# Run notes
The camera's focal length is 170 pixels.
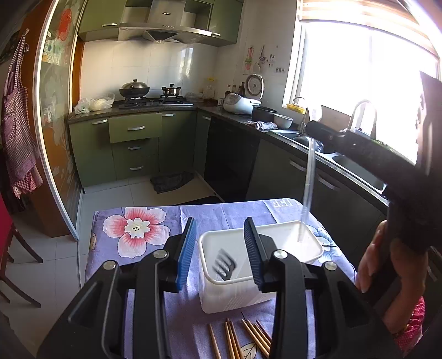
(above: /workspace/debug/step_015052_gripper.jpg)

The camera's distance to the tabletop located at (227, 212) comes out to 44.5 cm.
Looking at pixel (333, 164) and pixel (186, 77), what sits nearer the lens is pixel (333, 164).
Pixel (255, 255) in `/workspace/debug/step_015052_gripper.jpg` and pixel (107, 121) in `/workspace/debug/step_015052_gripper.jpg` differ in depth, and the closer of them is pixel (255, 255) in `/workspace/debug/step_015052_gripper.jpg`.
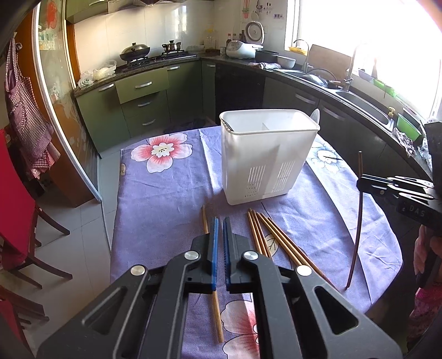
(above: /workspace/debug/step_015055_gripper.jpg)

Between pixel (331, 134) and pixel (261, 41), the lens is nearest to pixel (331, 134).
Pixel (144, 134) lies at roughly 167.5 cm from the camera.
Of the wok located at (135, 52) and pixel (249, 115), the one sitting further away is the wok located at (135, 52).
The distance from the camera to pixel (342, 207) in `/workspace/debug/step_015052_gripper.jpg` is 62.6 cm.
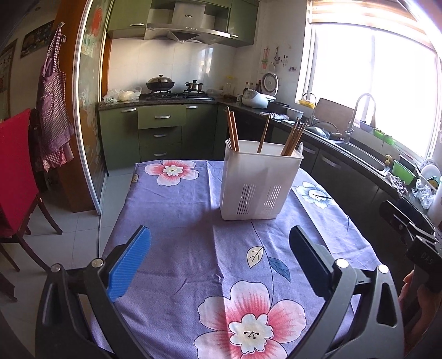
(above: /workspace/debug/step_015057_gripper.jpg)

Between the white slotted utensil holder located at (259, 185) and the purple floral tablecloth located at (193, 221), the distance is 15.2 cm.
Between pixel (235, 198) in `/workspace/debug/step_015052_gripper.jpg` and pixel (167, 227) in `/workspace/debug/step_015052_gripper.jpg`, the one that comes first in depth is pixel (167, 227) in `/workspace/debug/step_015052_gripper.jpg`.
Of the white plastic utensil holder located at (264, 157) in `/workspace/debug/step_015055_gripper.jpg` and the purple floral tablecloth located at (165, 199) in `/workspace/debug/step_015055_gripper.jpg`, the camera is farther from the purple floral tablecloth.
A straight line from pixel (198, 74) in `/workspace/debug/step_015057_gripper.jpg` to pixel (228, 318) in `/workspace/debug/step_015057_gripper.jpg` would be 245.2 cm long.
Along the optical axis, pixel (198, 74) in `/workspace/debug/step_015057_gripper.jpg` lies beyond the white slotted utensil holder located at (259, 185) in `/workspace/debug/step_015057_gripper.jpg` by 166.9 cm.
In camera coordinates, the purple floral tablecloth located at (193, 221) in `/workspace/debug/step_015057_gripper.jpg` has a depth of 34.1 cm.
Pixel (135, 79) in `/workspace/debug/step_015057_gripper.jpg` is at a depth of 163.5 cm.
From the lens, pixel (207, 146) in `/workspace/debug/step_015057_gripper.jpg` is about 200.7 cm away.
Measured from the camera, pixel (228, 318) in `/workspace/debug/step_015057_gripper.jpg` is 18.0 cm away.
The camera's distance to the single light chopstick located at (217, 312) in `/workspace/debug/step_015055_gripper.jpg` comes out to 18.6 cm.
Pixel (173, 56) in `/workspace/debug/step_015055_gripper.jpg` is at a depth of 139.0 cm.
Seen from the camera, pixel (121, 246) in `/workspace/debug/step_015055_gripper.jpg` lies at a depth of 24.8 cm.
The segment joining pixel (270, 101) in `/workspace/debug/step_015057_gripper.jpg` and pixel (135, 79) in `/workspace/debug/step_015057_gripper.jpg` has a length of 161.2 cm.
